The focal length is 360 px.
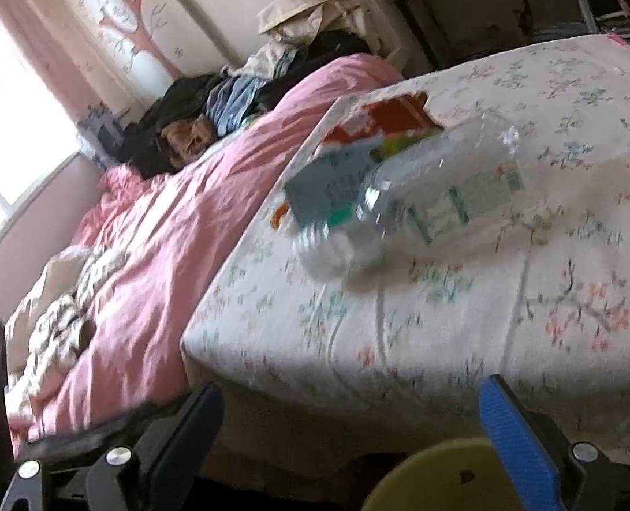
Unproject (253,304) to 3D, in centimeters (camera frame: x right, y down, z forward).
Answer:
(-5.3, 4.1, 30.1)

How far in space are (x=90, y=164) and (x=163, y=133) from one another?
43.9 cm

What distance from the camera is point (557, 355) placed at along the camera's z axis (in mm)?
123

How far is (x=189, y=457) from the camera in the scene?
7.9 centimetres

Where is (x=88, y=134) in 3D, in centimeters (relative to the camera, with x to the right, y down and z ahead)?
(-99.9, -54.8, 126.0)

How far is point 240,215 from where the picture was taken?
1.503 feet

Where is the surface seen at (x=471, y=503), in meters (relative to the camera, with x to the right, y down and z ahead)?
(0.202, 0.329, 0.354)

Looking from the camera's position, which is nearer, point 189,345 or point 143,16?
point 189,345

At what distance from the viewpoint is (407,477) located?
0.287 meters

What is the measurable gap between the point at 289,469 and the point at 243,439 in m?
0.087

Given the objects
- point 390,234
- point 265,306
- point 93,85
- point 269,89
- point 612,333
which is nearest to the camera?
point 612,333

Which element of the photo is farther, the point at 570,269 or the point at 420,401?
the point at 420,401

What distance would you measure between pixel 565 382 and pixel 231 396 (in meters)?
0.324

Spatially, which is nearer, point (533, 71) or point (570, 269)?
point (570, 269)

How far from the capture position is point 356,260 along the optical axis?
8.96 inches

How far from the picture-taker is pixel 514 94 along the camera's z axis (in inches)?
12.43

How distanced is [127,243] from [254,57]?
2.290ft

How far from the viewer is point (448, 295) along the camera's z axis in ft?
0.610

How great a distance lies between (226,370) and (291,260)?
11.7 cm

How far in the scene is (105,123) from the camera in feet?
4.493

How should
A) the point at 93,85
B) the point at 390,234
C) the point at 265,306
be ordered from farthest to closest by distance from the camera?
the point at 93,85, the point at 265,306, the point at 390,234

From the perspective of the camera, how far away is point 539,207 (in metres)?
0.189

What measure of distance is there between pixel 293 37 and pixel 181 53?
66.0cm
